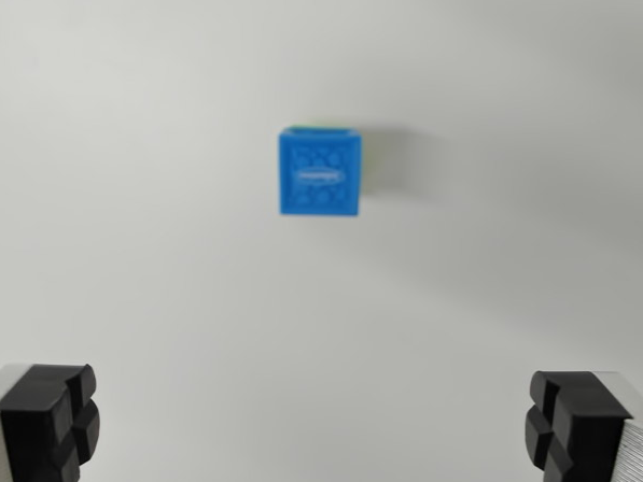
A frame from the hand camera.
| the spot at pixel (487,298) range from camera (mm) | 490 |
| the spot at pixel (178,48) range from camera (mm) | 435 |
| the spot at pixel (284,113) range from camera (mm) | 447 |
